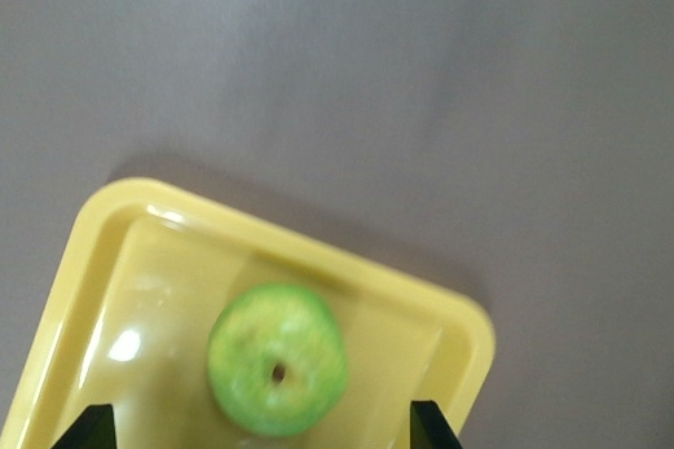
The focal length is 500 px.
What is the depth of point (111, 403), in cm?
31.7
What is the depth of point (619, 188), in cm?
33.5
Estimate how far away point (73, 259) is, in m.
0.27
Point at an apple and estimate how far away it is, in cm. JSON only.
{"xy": [277, 360], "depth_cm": 25.6}
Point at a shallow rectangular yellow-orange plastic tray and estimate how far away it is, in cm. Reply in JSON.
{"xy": [157, 256], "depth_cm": 30.4}
